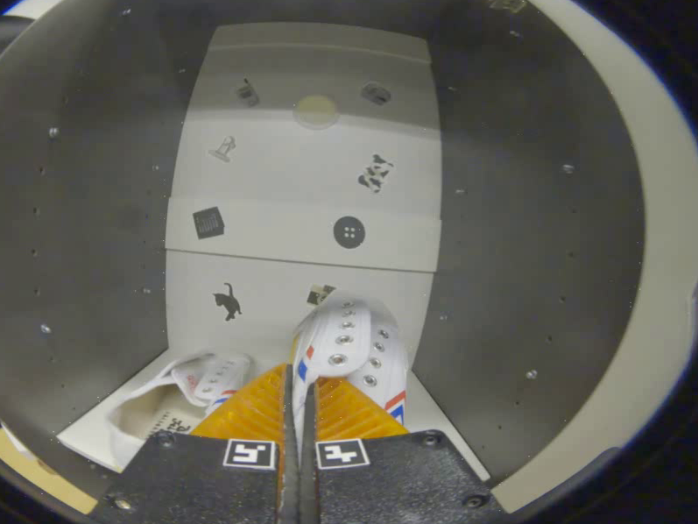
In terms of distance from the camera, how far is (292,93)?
29.6 cm

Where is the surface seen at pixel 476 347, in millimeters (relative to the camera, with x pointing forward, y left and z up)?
(233, -123, -91)

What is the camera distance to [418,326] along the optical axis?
13.87 inches

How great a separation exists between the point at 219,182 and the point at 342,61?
264mm

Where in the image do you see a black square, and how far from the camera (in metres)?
(207,221), 0.302 metres

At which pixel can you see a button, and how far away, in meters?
[349,232], 0.324 meters

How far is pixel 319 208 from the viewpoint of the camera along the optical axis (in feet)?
1.04

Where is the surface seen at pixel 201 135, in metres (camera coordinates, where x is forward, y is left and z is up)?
(0.288, 0.179, 0.186)

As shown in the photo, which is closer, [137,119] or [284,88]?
[137,119]

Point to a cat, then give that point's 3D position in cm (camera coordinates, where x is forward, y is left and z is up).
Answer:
[229,302], at (31.7, 14.3, -5.8)

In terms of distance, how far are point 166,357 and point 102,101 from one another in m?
0.36

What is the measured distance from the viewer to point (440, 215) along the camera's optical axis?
1.109 feet

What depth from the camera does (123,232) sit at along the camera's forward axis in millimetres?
214

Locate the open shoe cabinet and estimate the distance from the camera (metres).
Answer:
(75, 221), 0.140 metres

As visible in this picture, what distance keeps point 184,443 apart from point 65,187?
215 mm

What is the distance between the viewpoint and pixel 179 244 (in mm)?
301

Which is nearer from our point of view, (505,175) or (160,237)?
(505,175)

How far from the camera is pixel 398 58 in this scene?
306 mm

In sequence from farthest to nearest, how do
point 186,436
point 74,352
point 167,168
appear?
1. point 167,168
2. point 74,352
3. point 186,436

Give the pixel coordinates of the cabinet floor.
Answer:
(94, 436)

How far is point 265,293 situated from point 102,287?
0.19m

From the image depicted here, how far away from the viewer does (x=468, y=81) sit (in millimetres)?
236
